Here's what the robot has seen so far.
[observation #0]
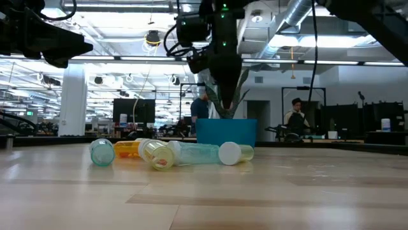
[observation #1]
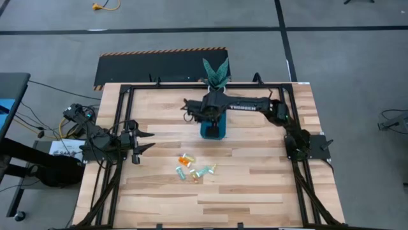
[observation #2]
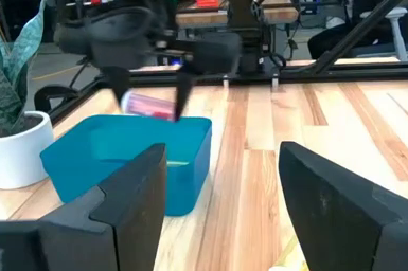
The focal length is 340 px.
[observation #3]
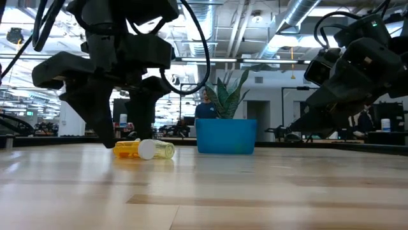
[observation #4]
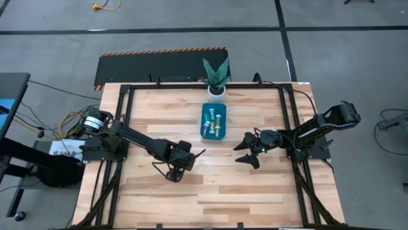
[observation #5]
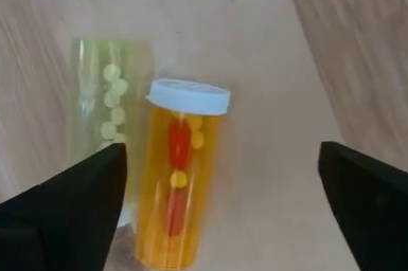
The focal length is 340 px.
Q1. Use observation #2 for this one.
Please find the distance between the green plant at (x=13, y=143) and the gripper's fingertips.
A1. 0.407 meters in a straight line.

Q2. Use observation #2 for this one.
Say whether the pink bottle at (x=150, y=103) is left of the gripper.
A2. Yes.

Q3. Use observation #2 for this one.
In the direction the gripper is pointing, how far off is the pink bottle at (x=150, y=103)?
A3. 0.282 meters along the approach axis.

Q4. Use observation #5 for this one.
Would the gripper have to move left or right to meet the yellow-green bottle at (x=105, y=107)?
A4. Confirmed: left.

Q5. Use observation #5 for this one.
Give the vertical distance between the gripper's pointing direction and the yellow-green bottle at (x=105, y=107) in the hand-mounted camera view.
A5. Offset is 0.007 meters up.

